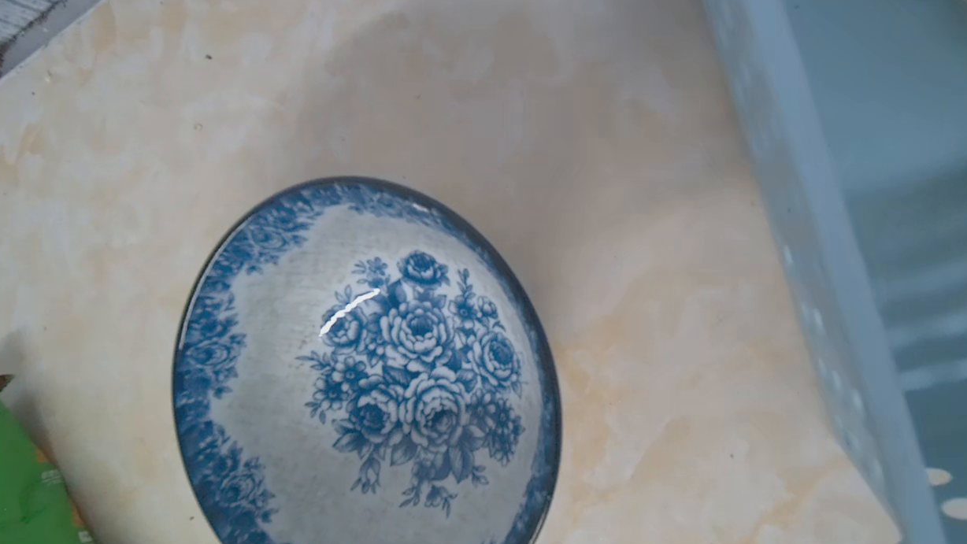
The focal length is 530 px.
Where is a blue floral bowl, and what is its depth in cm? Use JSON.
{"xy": [368, 390], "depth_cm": 18.3}
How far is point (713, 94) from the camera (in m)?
0.163
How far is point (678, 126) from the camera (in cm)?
16.6
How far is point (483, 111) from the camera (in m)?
0.183
